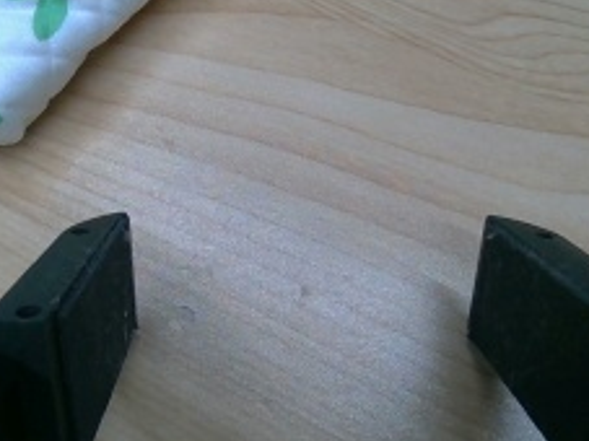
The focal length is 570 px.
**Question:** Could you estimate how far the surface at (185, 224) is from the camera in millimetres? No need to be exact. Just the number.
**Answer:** 115

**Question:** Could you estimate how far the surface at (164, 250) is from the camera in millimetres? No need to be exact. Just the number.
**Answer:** 111

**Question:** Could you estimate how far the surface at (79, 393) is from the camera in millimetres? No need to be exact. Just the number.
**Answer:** 65

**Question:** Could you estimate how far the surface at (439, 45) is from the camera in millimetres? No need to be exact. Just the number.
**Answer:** 144

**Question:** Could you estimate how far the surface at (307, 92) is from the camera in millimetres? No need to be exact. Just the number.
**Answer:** 134

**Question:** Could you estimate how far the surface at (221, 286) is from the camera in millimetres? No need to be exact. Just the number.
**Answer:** 108

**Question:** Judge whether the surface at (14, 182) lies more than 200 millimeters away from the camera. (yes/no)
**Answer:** no

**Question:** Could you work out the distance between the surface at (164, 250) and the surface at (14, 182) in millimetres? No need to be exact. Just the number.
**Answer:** 37

